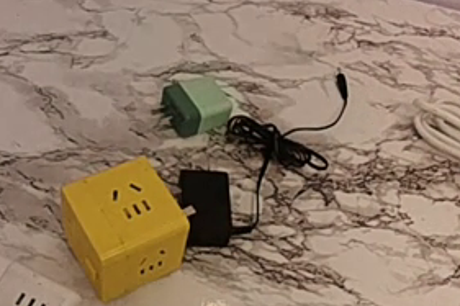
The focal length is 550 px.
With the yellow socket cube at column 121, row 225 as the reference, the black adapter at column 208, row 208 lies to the right in the picture.
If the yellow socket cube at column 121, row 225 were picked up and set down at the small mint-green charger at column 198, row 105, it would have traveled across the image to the right.
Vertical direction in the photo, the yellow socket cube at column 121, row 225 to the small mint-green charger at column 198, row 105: up.
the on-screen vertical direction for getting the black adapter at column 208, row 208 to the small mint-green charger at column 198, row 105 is up
